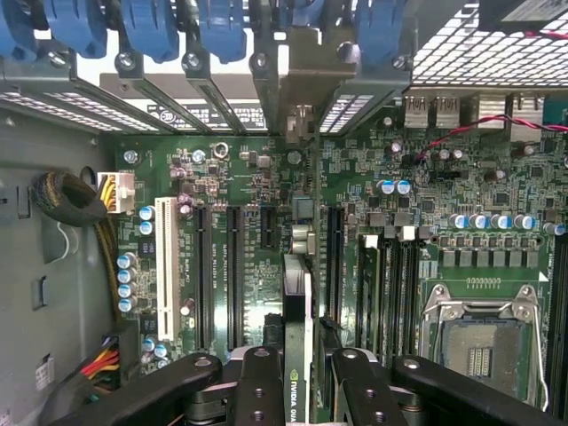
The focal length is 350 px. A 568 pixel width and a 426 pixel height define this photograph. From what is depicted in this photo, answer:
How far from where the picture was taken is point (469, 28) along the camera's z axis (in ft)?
0.37

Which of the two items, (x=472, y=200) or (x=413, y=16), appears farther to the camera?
(x=472, y=200)

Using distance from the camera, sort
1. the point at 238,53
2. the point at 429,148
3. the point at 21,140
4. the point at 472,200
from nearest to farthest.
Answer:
the point at 238,53, the point at 21,140, the point at 429,148, the point at 472,200

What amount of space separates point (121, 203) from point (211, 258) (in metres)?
0.06

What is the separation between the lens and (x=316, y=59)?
10.3 centimetres

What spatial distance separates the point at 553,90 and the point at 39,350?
281 mm

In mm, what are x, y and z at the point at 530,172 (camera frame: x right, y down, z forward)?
(153, -28, 214)

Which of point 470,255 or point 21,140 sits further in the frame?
point 470,255

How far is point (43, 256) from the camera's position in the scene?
16.3cm

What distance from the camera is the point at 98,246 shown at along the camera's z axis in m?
0.21

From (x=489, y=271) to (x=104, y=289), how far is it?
0.791 ft

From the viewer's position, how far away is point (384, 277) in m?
0.22

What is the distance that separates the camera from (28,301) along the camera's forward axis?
0.507 feet

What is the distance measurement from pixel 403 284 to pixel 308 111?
12.9cm

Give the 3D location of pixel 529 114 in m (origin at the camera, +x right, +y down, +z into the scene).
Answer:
(0.130, -0.055, 0.183)

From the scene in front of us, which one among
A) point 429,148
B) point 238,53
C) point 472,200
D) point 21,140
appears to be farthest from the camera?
point 472,200

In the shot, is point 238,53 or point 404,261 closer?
point 238,53

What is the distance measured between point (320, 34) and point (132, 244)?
0.17 m

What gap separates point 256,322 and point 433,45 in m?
0.18

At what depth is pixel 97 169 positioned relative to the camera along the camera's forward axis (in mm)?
207

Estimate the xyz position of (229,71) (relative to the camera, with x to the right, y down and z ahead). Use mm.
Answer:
(-16, -44, 105)

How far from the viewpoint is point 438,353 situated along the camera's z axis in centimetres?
22.2

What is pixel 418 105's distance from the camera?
0.633ft
